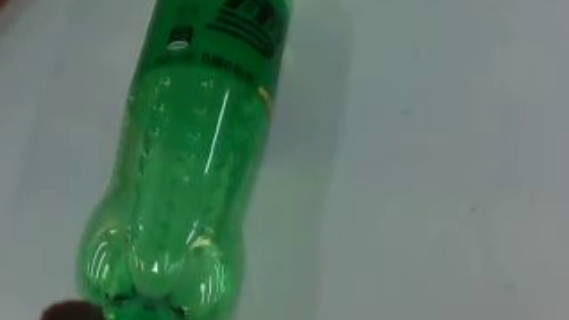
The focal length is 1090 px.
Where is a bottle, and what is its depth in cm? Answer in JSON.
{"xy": [161, 247], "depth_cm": 40.0}
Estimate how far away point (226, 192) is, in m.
0.42
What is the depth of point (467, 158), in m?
0.47
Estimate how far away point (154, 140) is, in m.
0.42
